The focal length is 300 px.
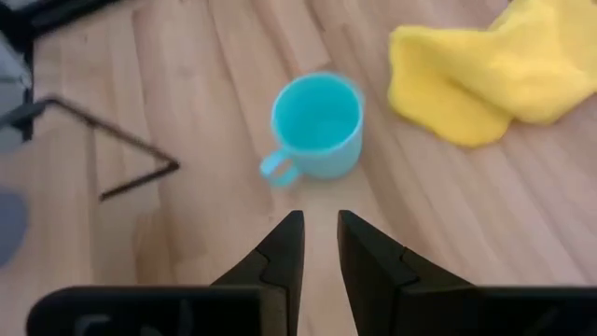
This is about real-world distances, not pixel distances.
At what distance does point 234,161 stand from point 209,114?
0.087 meters

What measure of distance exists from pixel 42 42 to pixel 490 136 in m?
0.748

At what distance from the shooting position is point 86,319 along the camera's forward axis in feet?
0.117

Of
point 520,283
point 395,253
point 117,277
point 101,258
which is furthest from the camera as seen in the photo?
point 117,277

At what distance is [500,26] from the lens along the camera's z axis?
1.025 ft

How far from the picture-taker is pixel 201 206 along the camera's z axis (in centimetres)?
37.6

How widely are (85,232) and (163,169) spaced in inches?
7.46

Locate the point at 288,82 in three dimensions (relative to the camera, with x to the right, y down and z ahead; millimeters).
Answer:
(-10, -119, 412)

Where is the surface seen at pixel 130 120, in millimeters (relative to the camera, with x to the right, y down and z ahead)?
(-248, -74, 449)

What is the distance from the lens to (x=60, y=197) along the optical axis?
0.791ft

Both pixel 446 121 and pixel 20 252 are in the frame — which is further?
pixel 446 121

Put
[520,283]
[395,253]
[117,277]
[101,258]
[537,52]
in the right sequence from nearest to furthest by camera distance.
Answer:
1. [395,253]
2. [101,258]
3. [520,283]
4. [537,52]
5. [117,277]

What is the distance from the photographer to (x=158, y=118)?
1.441ft

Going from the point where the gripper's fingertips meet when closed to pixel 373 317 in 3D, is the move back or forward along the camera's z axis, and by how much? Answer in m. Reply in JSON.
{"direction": "back", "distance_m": 0.034}

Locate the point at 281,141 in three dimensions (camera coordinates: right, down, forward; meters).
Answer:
(-0.014, -0.027, 0.285)

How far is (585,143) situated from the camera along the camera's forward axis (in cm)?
31.2

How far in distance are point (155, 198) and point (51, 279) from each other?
182 millimetres

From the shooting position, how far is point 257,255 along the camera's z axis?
2.79 inches

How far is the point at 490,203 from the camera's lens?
0.310 meters

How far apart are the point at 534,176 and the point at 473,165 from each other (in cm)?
5.9

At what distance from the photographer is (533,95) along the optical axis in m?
0.303

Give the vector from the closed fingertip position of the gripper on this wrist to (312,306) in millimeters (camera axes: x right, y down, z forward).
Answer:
(7, 122, 202)

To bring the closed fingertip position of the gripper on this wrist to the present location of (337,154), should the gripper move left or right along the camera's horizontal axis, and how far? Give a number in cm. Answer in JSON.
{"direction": "right", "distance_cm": 2.8}

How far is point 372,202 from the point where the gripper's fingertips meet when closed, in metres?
0.237

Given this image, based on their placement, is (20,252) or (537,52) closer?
(20,252)

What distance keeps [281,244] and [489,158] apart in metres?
0.328

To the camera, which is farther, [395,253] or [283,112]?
[283,112]
